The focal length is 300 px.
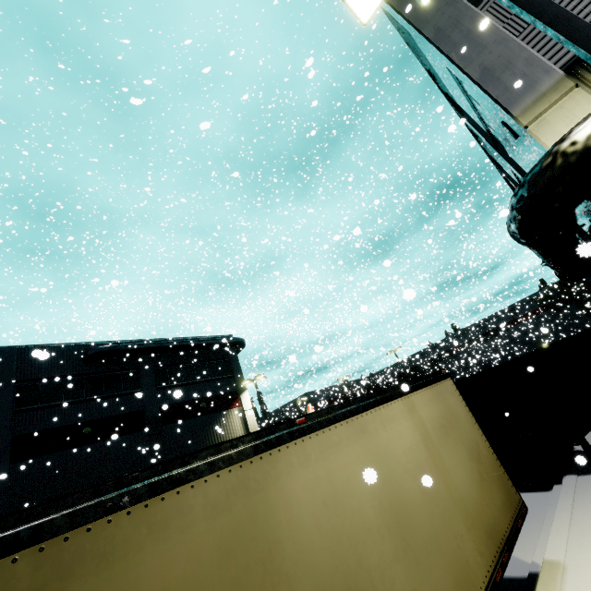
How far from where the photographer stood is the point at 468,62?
7027 millimetres

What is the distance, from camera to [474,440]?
5.82 meters

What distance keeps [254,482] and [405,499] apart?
230cm

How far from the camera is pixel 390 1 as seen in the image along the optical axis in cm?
864

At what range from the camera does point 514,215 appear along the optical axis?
19.7ft

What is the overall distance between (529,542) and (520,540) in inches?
9.2

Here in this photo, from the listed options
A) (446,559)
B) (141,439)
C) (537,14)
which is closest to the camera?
(537,14)

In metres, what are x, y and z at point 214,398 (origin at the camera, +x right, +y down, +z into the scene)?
(-6.98, 8.89, 25.52)

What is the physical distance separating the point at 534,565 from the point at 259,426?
67.9m

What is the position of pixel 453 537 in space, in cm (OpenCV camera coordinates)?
(216, 330, 402)

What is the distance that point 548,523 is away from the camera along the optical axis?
23.3 feet

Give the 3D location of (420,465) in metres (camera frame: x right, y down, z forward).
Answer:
(1.87, 2.55, 4.42)

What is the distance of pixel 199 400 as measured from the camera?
24.6 metres

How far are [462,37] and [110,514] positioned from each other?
10728mm

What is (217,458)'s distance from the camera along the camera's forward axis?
271cm

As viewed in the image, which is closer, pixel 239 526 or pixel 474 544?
pixel 239 526

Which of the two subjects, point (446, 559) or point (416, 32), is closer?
point (446, 559)

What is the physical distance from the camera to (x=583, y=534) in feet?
19.5

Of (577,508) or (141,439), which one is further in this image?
(141,439)

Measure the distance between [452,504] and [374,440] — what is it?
165cm

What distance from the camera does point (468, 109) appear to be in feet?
42.6

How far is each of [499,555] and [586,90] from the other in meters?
8.16

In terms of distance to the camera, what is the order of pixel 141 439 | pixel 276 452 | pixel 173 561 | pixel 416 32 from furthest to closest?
1. pixel 141 439
2. pixel 416 32
3. pixel 276 452
4. pixel 173 561
